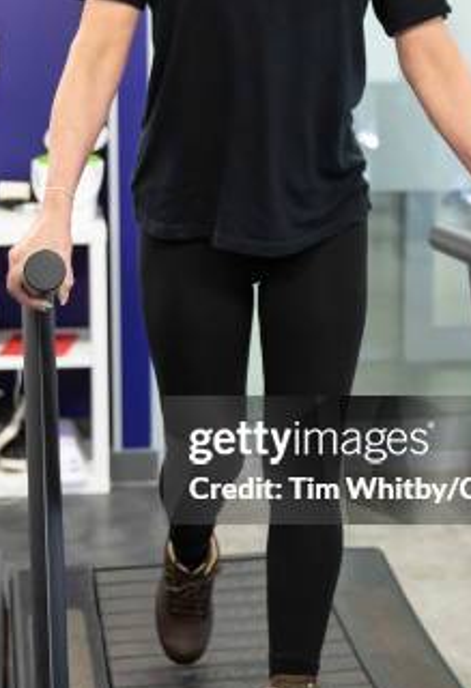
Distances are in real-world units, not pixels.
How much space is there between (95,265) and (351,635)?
161cm

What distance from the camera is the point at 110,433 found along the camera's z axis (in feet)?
14.9

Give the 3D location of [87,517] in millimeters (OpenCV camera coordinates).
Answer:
(-430, 500, 4247)

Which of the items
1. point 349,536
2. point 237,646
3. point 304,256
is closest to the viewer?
point 304,256

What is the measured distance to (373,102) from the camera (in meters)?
4.55

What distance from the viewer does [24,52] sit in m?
4.48

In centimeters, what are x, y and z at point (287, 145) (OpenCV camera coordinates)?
(8, -29, 212)

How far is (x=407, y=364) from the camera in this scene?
4.79m

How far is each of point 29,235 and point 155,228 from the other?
0.24 meters

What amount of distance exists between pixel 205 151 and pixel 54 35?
97.2 inches

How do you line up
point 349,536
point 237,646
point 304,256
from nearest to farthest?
1. point 304,256
2. point 237,646
3. point 349,536

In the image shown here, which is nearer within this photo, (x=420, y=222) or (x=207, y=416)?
(x=207, y=416)

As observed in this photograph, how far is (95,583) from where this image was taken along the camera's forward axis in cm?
321

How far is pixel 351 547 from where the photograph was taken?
3764 millimetres

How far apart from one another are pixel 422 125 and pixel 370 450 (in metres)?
2.55

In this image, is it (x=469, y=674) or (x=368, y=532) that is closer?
(x=469, y=674)

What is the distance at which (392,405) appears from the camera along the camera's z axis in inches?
88.7

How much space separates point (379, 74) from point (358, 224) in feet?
7.95

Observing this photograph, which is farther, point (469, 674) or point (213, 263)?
point (469, 674)

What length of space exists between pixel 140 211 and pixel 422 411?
54 cm

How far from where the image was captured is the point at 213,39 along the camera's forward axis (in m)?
2.10

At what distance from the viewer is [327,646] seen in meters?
2.93

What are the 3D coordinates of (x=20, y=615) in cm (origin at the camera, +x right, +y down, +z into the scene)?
(-44, 56, 302)
